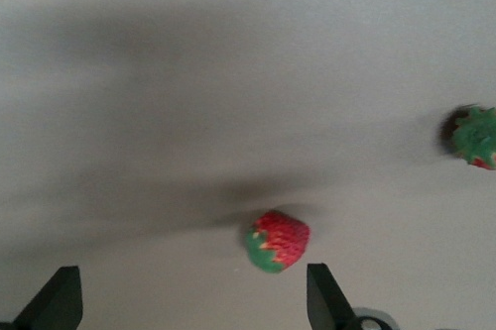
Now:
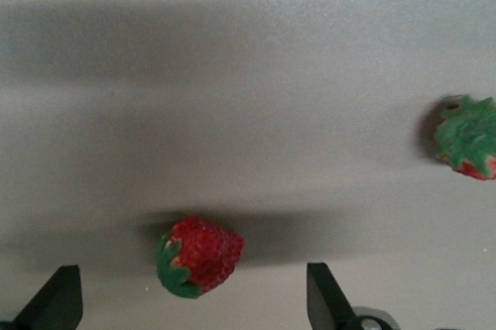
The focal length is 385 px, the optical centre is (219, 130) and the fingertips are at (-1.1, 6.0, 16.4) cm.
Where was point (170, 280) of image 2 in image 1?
[259, 261]
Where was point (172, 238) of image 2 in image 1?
[258, 230]
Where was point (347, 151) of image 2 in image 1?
[384, 154]
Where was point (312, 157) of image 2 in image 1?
[357, 161]
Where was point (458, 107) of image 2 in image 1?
[468, 116]
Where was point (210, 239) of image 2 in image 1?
[287, 229]
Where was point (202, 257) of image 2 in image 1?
[283, 242]
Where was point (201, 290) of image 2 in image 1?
[283, 267]
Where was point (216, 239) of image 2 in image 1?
[291, 228]
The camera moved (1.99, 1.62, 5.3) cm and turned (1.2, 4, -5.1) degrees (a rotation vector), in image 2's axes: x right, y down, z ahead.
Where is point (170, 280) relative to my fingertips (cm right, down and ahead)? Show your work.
Same point in image 1: (259, 261)
Lens distortion: small
Without the rotation = (259, 261) rotated by (-1.2, -4, 5.1) degrees = (220, 271)
Disparity in x = 220 - 170 = 50 px
Pixels from centre = 220 - 219 = 1 px
Depth = (focal length * move right - pixels from centre * move ahead) / disparity = (385 * 1.99 - 1 * 5.3) / 50 = (766.15 - 5.3) / 50 = 760.85 / 50 = 15.2 cm
Right of the camera = (x - centre x) * depth / focal length = (170 - 219) * 15.2 / 385 = -1.9 cm
Down from the camera = (y - centre y) * depth / focal length = (280 - 130) * 15.2 / 385 = 5.9 cm
Offset = (right, down, depth) - fingertips = (-1.9, 5.9, 15.2) - (-1.1, 6.0, 16.4) = (-0.8, -0.1, -1.2) cm
Between the fingers? yes
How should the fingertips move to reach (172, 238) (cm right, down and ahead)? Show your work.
Same point in image 1: (258, 230)
Lens distortion: small
Without the rotation = (258, 230) rotated by (-1.2, -4, 5.1) degrees = (222, 240)
Disparity in x = 222 - 172 = 50 px
Pixels from centre = 222 - 219 = 3 px
Depth = (focal length * move right - pixels from centre * move ahead) / disparity = (385 * 1.99 - 3 * 5.3) / 50 = (766.15 - 15.9) / 50 = 750.25 / 50 = 15.0 cm
Right of the camera = (x - centre x) * depth / focal length = (172 - 219) * 15.0 / 385 = -1.8 cm
Down from the camera = (y - centre y) * depth / focal length = (238 - 130) * 15.0 / 385 = 4.2 cm
Offset = (right, down, depth) - fingertips = (-1.8, 4.2, 15.0) - (-1.1, 6.0, 16.4) = (-0.7, -1.8, -1.4) cm
Between the fingers? no
